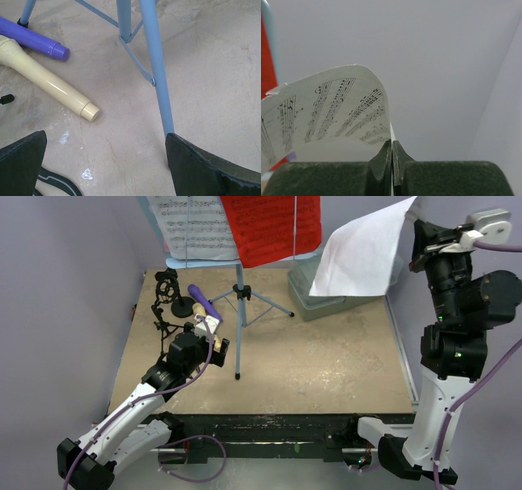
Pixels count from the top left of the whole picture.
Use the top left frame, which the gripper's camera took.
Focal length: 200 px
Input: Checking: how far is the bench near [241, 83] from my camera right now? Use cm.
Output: 35.1 cm.
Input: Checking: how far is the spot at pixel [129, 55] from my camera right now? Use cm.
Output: 36.5 cm.
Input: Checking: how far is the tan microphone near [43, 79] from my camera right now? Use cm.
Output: 32.4 cm.
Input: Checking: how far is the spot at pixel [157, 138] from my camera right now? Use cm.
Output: 32.3 cm.
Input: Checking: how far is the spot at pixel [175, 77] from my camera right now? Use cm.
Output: 35.6 cm.
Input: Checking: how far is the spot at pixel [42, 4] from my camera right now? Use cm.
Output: 41.0 cm.
